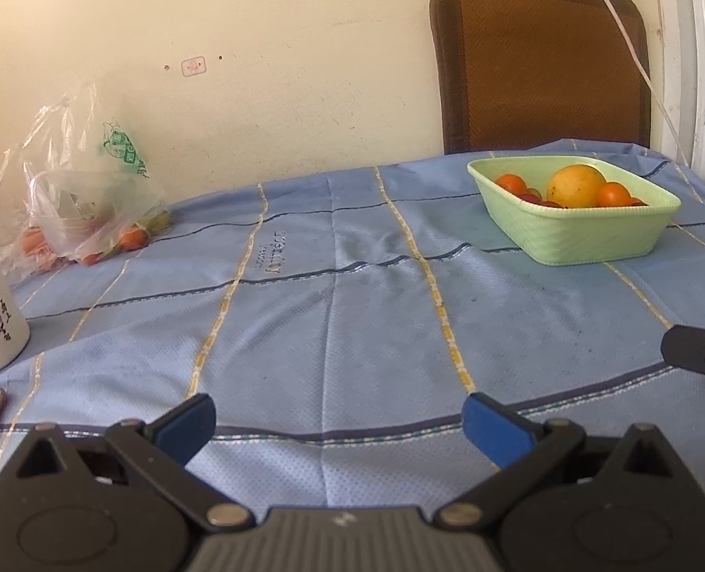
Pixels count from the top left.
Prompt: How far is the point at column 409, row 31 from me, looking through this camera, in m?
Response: Roughly 0.434m from the viewpoint.

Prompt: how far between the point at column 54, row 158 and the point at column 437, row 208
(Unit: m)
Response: My estimate is 0.501m.

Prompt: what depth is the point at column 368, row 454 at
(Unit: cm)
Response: Approximately 16.8cm.

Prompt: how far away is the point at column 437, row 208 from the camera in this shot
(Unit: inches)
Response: The point at column 437, row 208 sits about 16.1in away.

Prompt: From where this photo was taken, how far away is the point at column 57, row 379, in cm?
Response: It's roughly 23.1cm from the lens.

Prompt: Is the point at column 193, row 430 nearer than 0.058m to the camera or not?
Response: No

